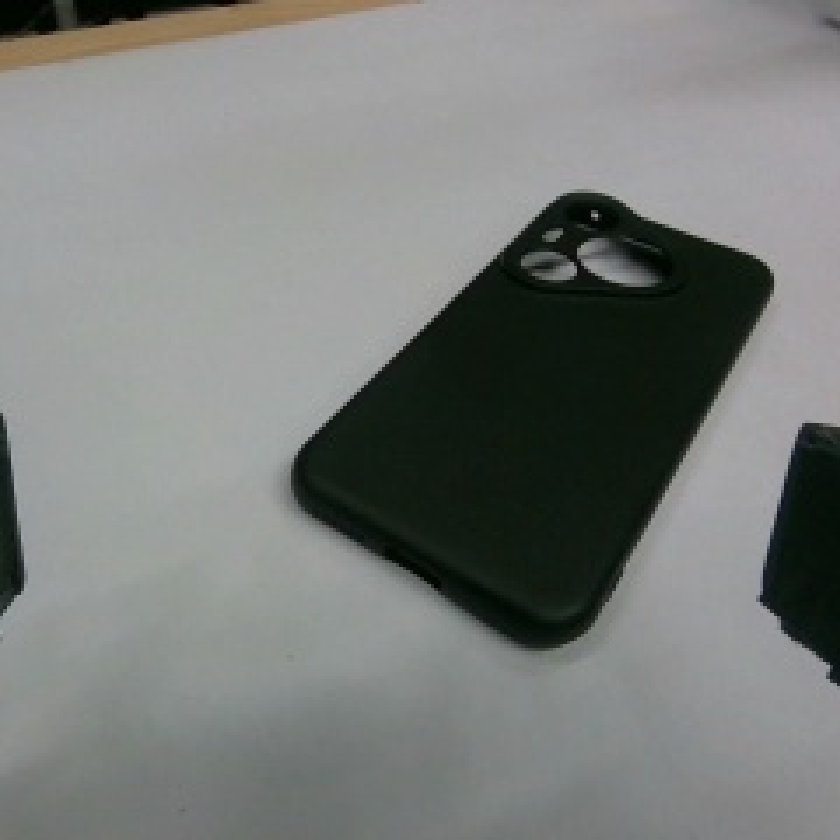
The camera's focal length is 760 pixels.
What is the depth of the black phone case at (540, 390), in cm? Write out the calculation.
Actual span ~ 7.5 cm
Edges: (433, 324), (674, 473)
Span in the image = sqrt((674 - 433)**2 + (473 - 324)**2) = 283 px
Distance from the camera = focal length * actual span / span in the image = 760 * 7.5 / 283 = 20.1 cm
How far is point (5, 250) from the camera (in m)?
0.262
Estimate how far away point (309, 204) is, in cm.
28.3
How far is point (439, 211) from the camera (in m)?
0.280
